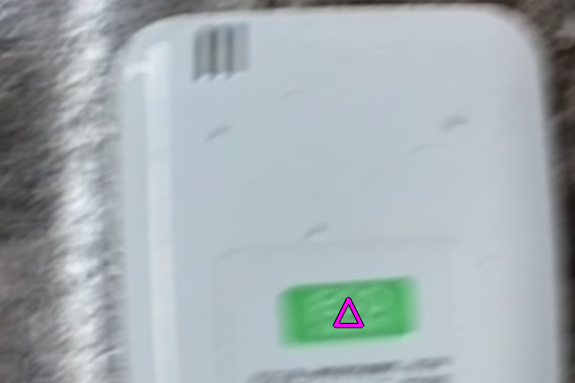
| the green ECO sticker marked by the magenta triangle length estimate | 1.5 cm |
